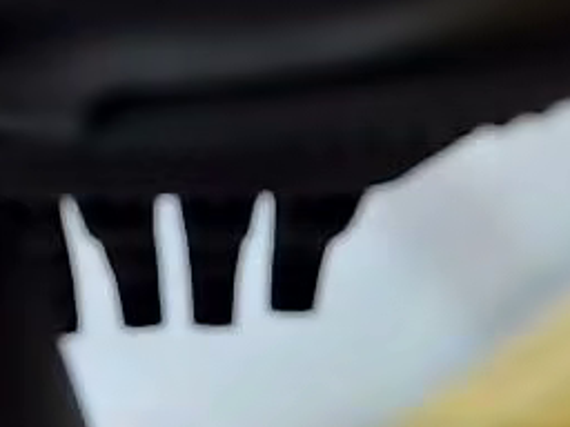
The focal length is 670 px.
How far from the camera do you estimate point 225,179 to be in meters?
0.067

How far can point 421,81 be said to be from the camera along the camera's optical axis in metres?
0.056

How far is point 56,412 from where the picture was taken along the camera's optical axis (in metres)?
0.058

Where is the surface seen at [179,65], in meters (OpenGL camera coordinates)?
(-0.008, 0.010, -0.050)

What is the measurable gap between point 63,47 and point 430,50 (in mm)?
27

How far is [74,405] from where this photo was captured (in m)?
0.062

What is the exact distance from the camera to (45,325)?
0.059 m

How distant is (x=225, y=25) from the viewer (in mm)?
48

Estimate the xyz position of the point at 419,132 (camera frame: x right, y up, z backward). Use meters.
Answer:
(0.011, 0.007, -0.062)

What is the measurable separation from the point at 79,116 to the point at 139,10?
0.011 m

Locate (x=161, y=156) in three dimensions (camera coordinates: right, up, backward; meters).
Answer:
(-0.011, 0.005, -0.060)

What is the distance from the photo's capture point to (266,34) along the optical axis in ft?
0.161

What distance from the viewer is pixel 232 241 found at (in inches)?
4.54

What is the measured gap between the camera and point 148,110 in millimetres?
54
